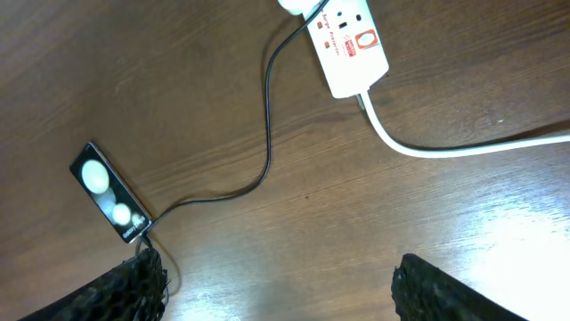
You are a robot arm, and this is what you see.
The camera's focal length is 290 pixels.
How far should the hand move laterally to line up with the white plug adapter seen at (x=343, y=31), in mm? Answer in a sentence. With respect to the gripper tips, the lateral displacement of the white plug adapter seen at (x=343, y=31) is 63 millimetres to the right.
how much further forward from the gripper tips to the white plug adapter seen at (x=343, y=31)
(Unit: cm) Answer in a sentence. Only counting the approach direction, the white plug adapter seen at (x=343, y=31) is forward of the fingertip plane by 26.5 centimetres.
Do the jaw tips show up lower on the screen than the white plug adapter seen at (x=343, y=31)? Yes.
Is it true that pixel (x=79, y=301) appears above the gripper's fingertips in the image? No.
